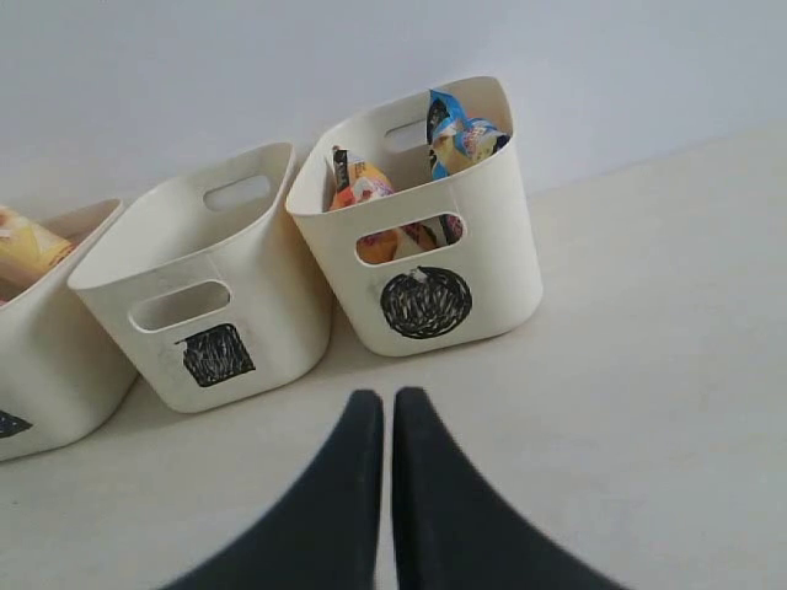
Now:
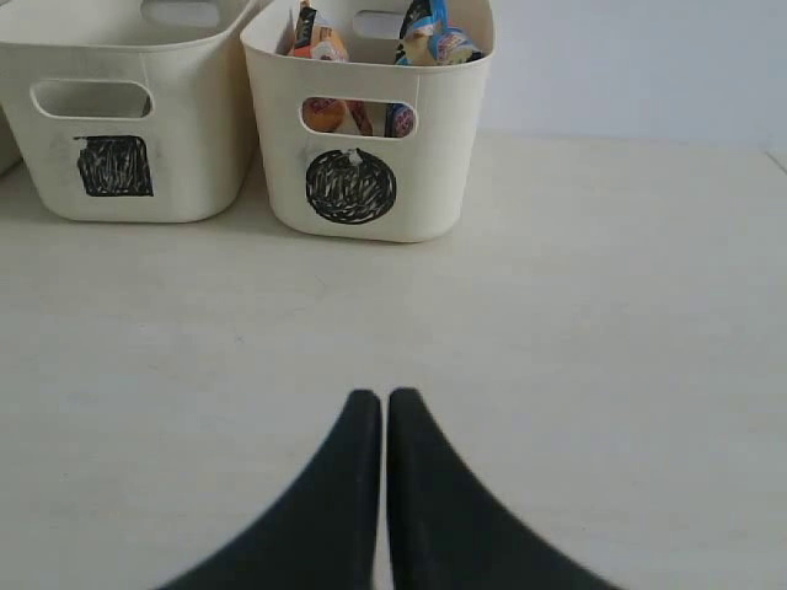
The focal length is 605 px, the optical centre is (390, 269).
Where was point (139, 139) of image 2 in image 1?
[228, 325]
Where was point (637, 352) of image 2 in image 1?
[781, 380]
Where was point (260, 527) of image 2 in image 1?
on the gripper
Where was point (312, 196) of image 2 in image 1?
[394, 322]
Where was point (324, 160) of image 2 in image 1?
[392, 287]
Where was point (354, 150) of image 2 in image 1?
[416, 269]
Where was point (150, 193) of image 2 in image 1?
[252, 367]
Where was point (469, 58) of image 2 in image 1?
[495, 145]
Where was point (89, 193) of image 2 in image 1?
[202, 385]
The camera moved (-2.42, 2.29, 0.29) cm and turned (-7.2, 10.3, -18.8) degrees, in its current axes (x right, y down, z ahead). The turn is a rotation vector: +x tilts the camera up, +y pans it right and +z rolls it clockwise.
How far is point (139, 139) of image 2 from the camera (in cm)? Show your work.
Match in image 1: (228, 325)
Lens distortion: small
With the camera's turn undone = (228, 325) rotated by (7.2, -10.3, 18.8) degrees = (108, 173)
Disparity in y = 173 - 139 = 34 px
Pixels from centre = 173 - 269 = -96 px
Depth = (focal length * move down - pixels from centre * move ahead) / disparity = (605 * 2.29 - (-96) * 0.29) / 34 = (1385.45 - (-27.84)) / 34 = 1413.29 / 34 = 41.6 cm
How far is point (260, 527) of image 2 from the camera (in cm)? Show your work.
Match in image 1: it moves with the camera, so can't triangulate
Estimated depth ≈ 7.2 cm
